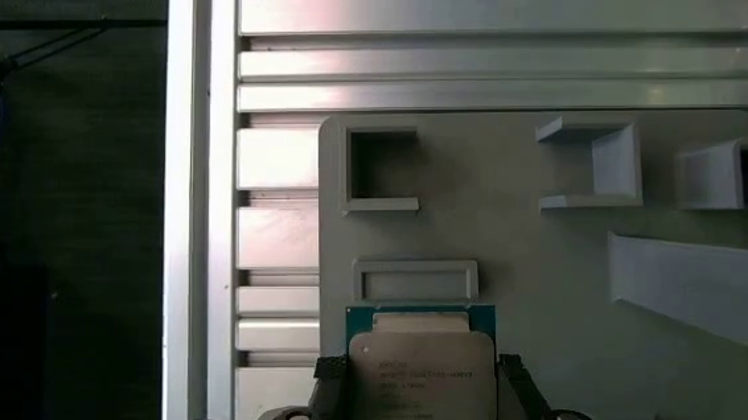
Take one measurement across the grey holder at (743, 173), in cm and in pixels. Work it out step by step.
Actual size: about 2.9 cm
Edge pixels: (738, 139), (741, 208)
Size in pixels = sqrt((741 - 738)^2 + (208 - 139)^2) = 69 px
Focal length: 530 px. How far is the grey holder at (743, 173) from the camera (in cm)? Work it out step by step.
Distance = focal length * actual size / size in pixels = 530 * 2.9 / 69 = 22.3 cm
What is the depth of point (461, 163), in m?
0.258
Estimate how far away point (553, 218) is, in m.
0.256
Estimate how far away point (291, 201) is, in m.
0.266
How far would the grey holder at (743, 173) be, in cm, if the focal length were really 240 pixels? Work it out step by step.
Distance = focal length * actual size / size in pixels = 240 * 2.9 / 69 = 10.1 cm
